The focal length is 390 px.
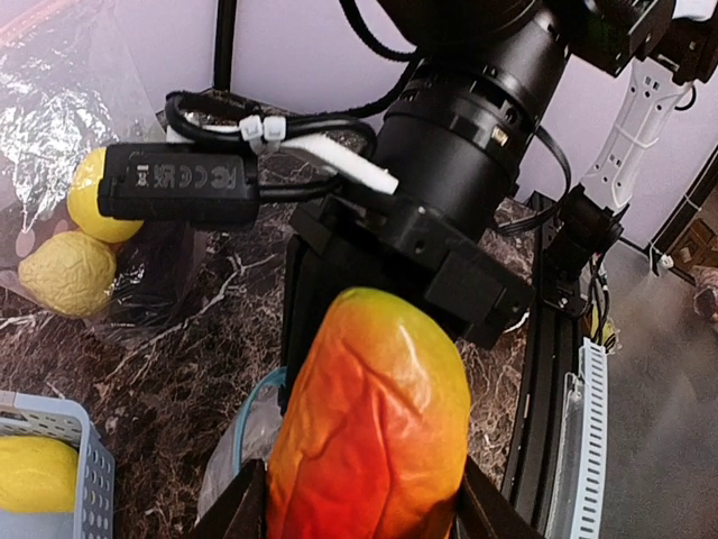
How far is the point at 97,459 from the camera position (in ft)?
0.67

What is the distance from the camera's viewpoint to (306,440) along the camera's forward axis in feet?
0.25

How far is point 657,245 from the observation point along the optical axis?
2.002 feet

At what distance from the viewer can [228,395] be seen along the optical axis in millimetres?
313

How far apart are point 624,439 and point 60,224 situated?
0.60 meters

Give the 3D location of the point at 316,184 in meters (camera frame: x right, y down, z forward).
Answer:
(-0.011, -0.030, 0.131)

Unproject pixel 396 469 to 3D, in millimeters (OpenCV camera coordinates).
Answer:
(9, 39, 69)

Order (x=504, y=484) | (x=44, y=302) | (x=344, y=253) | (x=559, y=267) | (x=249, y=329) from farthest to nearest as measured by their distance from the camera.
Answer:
(x=559, y=267), (x=249, y=329), (x=504, y=484), (x=44, y=302), (x=344, y=253)

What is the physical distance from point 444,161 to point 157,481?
0.983 ft

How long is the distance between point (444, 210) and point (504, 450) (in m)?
0.30

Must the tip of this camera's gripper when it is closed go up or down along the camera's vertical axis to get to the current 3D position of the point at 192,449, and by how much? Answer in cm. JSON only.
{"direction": "down", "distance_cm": 9.1}

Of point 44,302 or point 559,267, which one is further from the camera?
point 559,267

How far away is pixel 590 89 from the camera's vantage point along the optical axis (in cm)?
52.3

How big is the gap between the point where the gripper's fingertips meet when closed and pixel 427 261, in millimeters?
60

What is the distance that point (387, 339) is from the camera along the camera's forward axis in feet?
0.24

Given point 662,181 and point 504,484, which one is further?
point 662,181

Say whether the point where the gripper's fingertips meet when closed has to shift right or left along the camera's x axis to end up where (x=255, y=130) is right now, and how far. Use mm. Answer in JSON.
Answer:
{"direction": "left", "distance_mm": 29}

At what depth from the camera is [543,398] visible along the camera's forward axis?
366 millimetres

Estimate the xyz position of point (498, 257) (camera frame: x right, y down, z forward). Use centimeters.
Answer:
(21.0, -1.9, 51.5)

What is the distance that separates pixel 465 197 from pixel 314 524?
108mm

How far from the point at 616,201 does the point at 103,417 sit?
22.90 inches

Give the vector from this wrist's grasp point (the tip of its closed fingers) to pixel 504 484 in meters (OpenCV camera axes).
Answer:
(0.139, 0.140, 0.202)

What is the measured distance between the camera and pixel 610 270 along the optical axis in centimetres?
55.9

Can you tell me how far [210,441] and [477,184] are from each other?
28.0 cm

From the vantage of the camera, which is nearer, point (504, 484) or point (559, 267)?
point (504, 484)

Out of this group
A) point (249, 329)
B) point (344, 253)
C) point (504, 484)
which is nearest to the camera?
point (344, 253)

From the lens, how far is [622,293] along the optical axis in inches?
20.58
